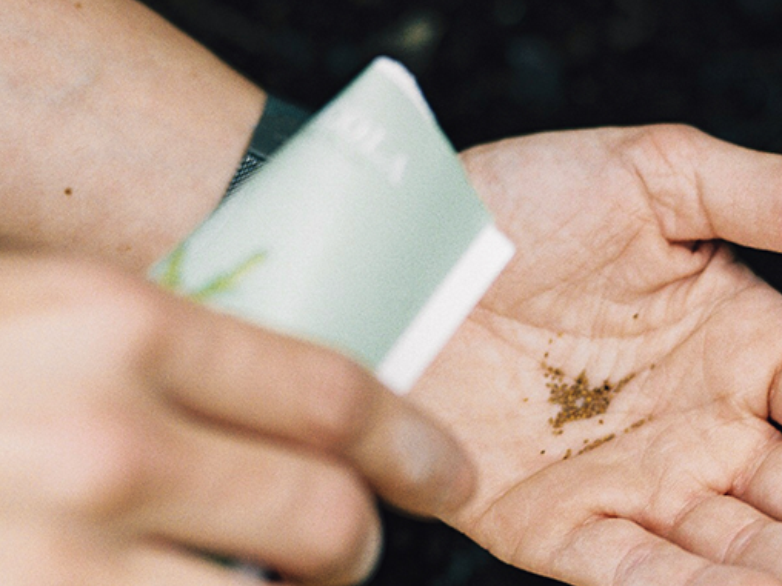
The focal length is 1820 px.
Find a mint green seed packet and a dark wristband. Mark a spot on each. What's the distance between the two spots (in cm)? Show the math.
Mint green seed packet: pixel (353, 233), depth: about 39.6 cm
Dark wristband: pixel (267, 137), depth: about 48.0 cm
Difference across the image: about 4.3 cm
Depth difference = 48.0 - 39.6 = 8.4 cm
Total distance = sqrt(difference across the image^2 + depth difference^2) = sqrt(4.3^2 + 8.4^2) = 9.4 cm
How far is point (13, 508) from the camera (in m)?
0.33
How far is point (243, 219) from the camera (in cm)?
39.8
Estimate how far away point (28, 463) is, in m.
0.32
